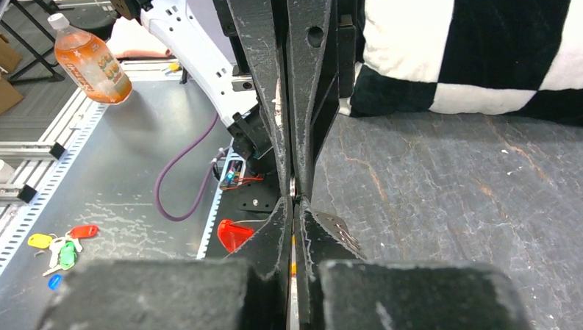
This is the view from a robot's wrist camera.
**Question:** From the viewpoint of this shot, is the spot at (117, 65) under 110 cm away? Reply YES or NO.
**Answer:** YES

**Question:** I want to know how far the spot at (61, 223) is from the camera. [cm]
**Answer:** About 58 cm.

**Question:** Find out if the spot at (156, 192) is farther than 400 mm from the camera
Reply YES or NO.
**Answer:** YES

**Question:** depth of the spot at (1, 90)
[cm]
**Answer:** 205 cm or so.

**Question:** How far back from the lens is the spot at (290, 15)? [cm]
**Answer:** The spot at (290, 15) sits about 14 cm away.

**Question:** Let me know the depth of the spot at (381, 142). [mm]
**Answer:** That's 599 mm.

